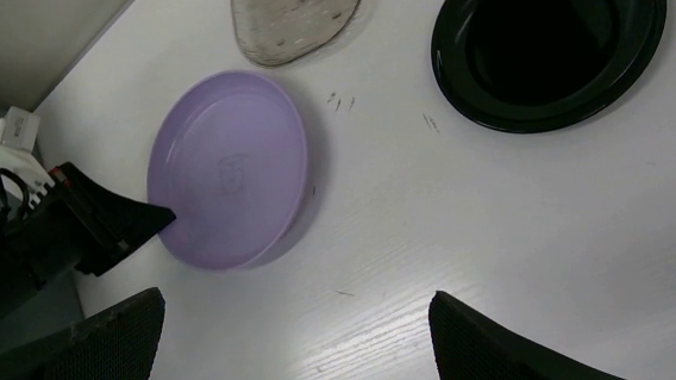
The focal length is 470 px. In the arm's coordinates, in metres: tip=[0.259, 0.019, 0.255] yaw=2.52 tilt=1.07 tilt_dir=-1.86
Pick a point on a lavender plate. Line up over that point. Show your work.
Lavender plate: pixel (233, 167)
Going straight down, the gripper lands at: (469, 295)
Error right in the image ≈ -0.228 m
Error up in the image ≈ 0.127 m
Image right, in the arm's axes = (cos(yaw), sin(yaw)) = (cos(2.52), sin(2.52)) = (-0.813, 0.582)
Image up, in the arm's axes = (-sin(yaw), cos(yaw)) = (-0.582, -0.813)
Move = error right × image right + error up × image up = -0.228 × (-0.813, 0.582) + 0.127 × (-0.582, -0.813) = (0.111, -0.236) m
Target = tip + move = (0.259, 0.019) + (0.111, -0.236) = (0.370, -0.217) m
Length of the move = √(0.111² + (-0.236)²) = 0.261 m
Lined up to begin with (within 0.02 m)? 0.261 ≥ 0.02, so no
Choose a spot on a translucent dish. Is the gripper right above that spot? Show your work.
Translucent dish: pixel (296, 5)
Going straight down, the gripper lands at: (469, 295)
Error right in the image ≈ -0.153 m
Error up in the image ≈ 0.280 m
Image right, in the arm's axes = (cos(yaw), sin(yaw)) = (cos(2.52), sin(2.52)) = (-0.813, 0.582)
Image up, in the arm's axes = (-sin(yaw), cos(yaw)) = (-0.582, -0.813)
Move = error right × image right + error up × image up = -0.153 × (-0.813, 0.582) + 0.280 × (-0.582, -0.813) = (-0.039, -0.317) m
Target = tip + move = (0.259, 0.019) + (-0.039, -0.317) = (0.220, -0.298) m
Length of the move = √((-0.039)² + (-0.317)²) = 0.319 m
Lined up (within 0.02 m)? 0.319 ≥ 0.02, so no
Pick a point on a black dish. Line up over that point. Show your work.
Black dish: pixel (549, 36)
Going straight down, the gripper lands at: (469, 295)
Error right in the image ≈ 0.064 m
Error up in the image ≈ 0.185 m
Image right, in the arm's axes = (cos(yaw), sin(yaw)) = (cos(2.52), sin(2.52)) = (-0.813, 0.582)
Image up, in the arm's axes = (-sin(yaw), cos(yaw)) = (-0.582, -0.813)
Move = error right × image right + error up × image up = 0.064 × (-0.813, 0.582) + 0.185 × (-0.582, -0.813) = (-0.160, -0.113) m
Target = tip + move = (0.259, 0.019) + (-0.160, -0.113) = (0.099, -0.094) m
Length of the move = √((-0.160)² + (-0.113)²) = 0.196 m
Lined up to begin with (within 0.02 m)? 0.196 ≥ 0.02, so no
